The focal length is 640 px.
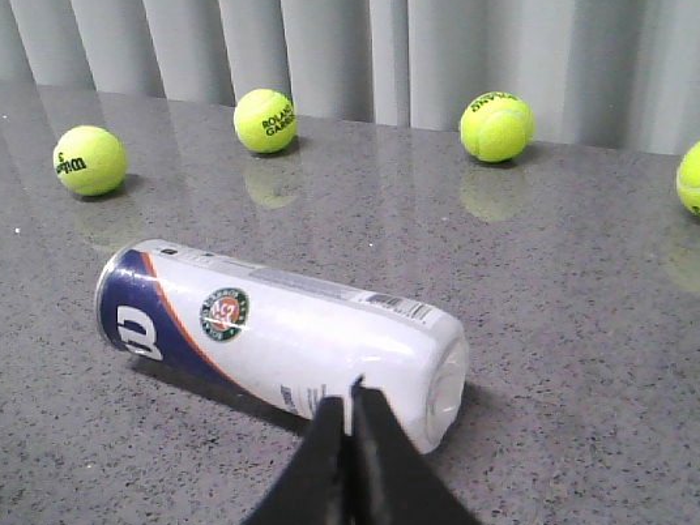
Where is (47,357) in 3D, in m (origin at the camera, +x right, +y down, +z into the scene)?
(-0.199, 0.062, 0.423)

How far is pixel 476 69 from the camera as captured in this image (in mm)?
704

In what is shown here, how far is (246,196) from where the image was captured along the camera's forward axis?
61.7 cm

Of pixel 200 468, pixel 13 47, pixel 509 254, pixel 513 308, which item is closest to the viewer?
pixel 200 468

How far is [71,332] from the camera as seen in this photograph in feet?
1.458

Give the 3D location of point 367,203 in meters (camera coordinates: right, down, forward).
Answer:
(0.016, -0.054, 0.586)

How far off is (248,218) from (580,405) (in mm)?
332

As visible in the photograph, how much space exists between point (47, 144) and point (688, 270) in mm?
706

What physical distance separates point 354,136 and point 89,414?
1.499 ft

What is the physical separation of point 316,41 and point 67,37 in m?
0.500

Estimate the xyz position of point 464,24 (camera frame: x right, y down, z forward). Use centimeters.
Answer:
(11.9, -24.8, 67.5)

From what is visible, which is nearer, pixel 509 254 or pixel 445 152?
pixel 509 254

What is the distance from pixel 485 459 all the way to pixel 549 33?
0.462 meters

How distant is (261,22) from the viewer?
79.3 centimetres

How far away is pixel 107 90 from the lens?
3.322 ft

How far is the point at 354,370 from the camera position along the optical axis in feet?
0.936

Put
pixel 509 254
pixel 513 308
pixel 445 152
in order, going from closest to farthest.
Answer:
pixel 513 308, pixel 509 254, pixel 445 152

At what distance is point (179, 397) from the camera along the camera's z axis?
0.378 m

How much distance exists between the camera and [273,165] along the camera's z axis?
68.0cm

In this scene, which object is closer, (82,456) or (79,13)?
(82,456)

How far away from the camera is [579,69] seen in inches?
24.89

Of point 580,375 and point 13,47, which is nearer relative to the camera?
point 580,375

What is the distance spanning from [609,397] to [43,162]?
0.648 m
